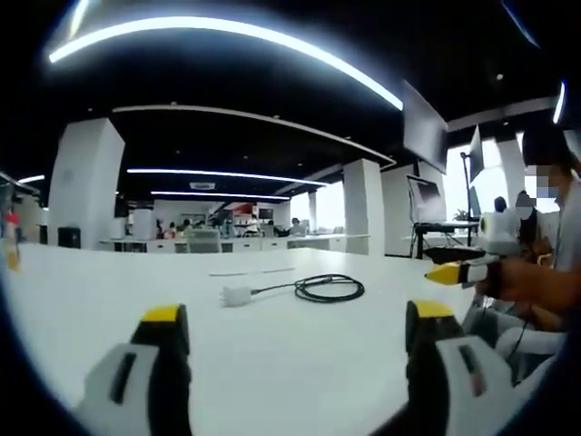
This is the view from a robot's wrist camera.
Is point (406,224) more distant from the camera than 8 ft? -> yes
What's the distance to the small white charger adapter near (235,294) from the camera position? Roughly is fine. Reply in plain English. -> Its depth is about 1 ft.
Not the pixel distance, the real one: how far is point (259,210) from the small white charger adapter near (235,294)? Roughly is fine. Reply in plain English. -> About 19 ft.
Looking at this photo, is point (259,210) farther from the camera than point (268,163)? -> yes
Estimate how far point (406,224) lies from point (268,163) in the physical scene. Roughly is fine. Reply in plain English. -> I'd say 13 ft.
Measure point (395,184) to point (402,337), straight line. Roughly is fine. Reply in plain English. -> About 18 ft apart.
